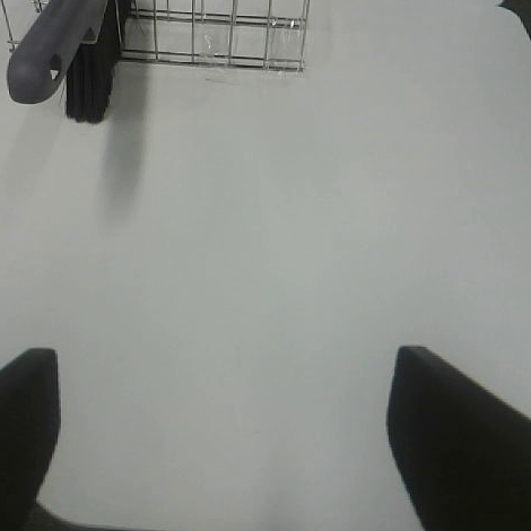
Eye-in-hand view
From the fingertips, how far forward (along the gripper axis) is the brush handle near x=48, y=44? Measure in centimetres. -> 27.8 centimetres
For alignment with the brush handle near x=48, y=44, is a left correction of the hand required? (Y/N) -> Y
